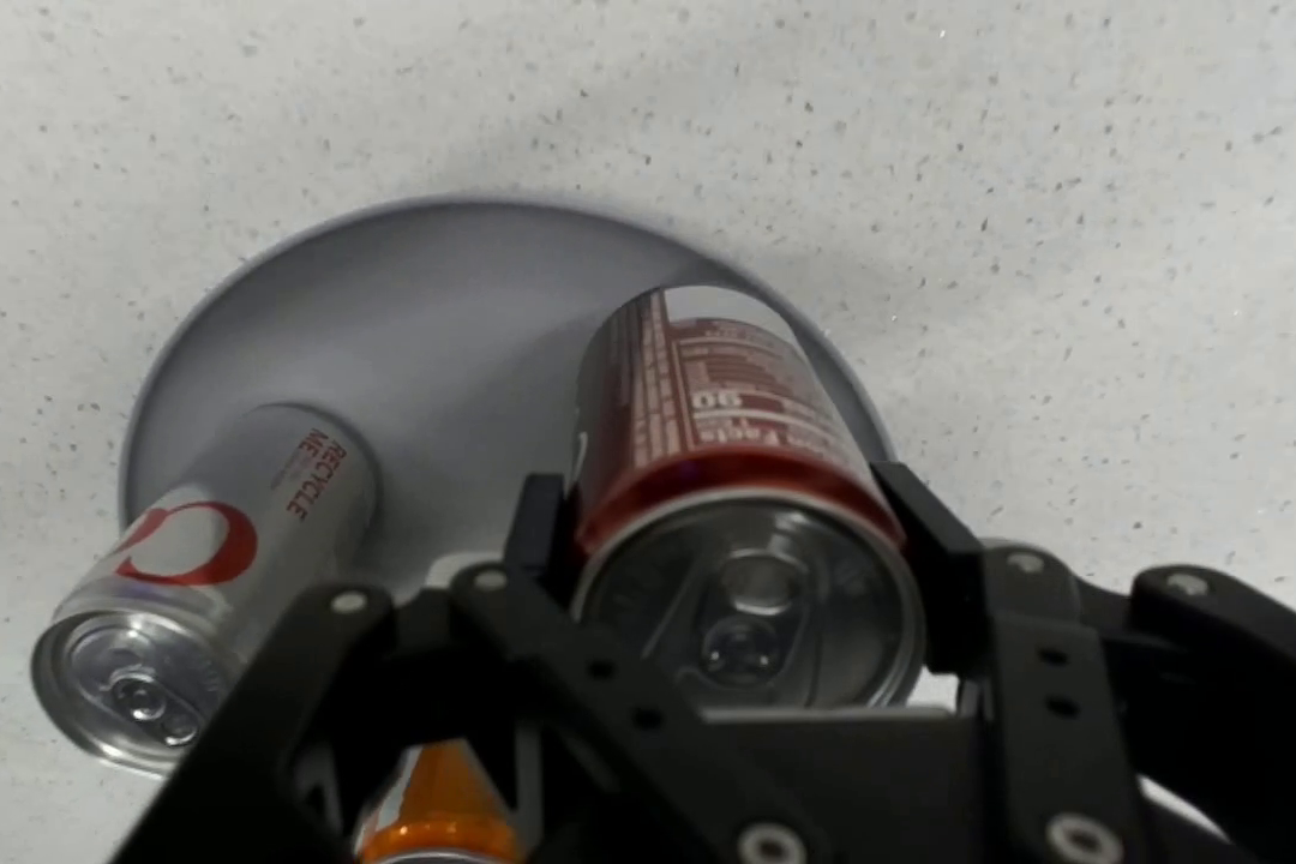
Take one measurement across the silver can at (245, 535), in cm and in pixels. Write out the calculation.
Actual span ≈ 11.3 cm
Edge pixels: (69, 737), (343, 425)
Apparent span = √((343 − 69)² + (737 − 425)²) = 415 px
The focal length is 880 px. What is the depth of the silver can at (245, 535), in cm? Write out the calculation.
Depth = focal length × actual span ÷ apparent span = 880 × 11.3 ÷ 415 = 24.0 cm
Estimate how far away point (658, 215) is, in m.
0.253
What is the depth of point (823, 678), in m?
0.147
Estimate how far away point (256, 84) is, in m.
0.243
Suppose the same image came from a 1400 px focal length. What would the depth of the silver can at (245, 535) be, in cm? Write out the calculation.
Depth = focal length × actual span ÷ apparent span = 1400 × 11.3 ÷ 415 = 38.1 cm
